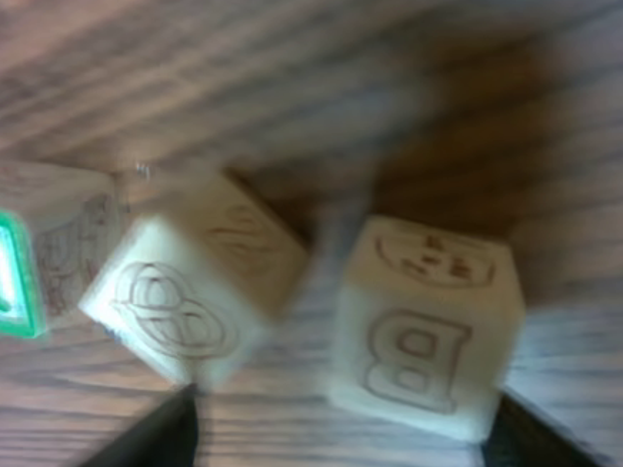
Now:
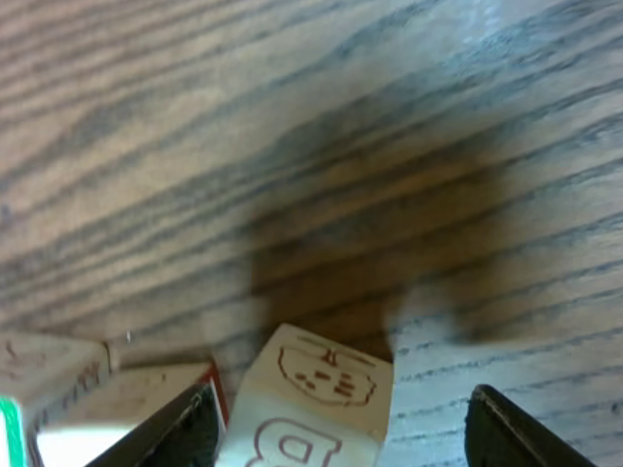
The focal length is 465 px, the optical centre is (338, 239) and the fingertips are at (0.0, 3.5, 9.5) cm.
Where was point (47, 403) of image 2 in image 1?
[55, 227]
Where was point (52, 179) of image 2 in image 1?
out of view
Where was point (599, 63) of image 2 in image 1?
out of view
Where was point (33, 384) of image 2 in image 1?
[37, 203]
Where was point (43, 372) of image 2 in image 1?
[46, 193]
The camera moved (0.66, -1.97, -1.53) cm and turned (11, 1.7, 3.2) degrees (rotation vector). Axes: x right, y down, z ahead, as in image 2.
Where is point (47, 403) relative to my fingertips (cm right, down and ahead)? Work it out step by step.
In image 1: (55, 227)
Lens distortion: small
Corrected for the turn = (55, 227) rotated by (-11, -1.7, -3.2) degrees = (33, 335)
Disparity in y = 335 - 403 = -68 px
Pixels from centre = 335 - 239 = 96 px
Depth = (focal length × move down - pixels from centre × move ahead) / disparity = (465 × (-1.97) - 96 × (-1.53)) / (-68) = (-916.05 - (-146.88)) / (-68) = -769.17 / (-68) = 11.3 cm
Right of the camera = (x - centre x) × depth / focal length = (47 - 338) × 11.3 / 465 = -7.1 cm
Down from the camera = (y - centre y) × depth / focal length = (403 - 239) × 11.3 / 465 = 4.0 cm
Offset = (right, down, depth) - fingertips = (-7.1, 4.0, 11.3) - (0.0, 3.5, 9.5) = (-7.1, 0.5, 1.8) cm
Would closing now pinch that exact spot? no
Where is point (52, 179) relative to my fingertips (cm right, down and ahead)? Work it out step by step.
In image 1: out of view, so can't triangulate
Depth ≈ 12.2 cm
Right of the camera = (x - centre x) × depth / focal length = (52 - 338) × 12.2 / 465 = -7.5 cm
Down from the camera = (y - centre y) × depth / focal length = (179 - 239) × 12.2 / 465 = -1.6 cm
Offset = (right, down, depth) - fingertips = (-7.5, -1.6, 12.2) - (0.0, 3.5, 9.5) = (-7.5, -5.1, 2.7) cm
Would closing now pinch that exact spot? no
